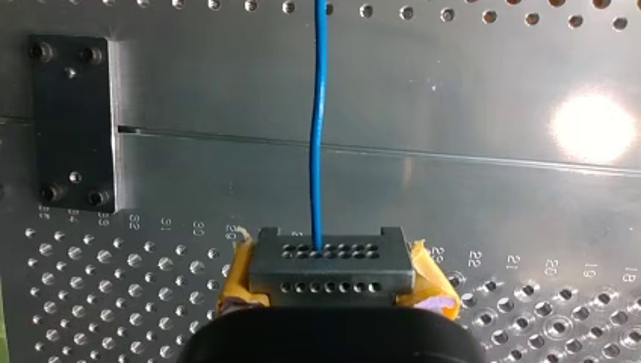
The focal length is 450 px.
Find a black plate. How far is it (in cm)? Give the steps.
Pixel: (74, 126)
Edge pixels: (67, 35), (80, 209)
Span in the image = √((80 - 67)² + (209 - 35)²) = 174 px
Physical span ≈ 9.9 cm
Distance from the camera = focal length × physical span / span in the image = 450 × 9.9 / 174 = 25.6 cm
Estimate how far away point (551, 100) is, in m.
0.228
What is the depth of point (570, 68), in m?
0.224
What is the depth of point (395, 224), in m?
0.254
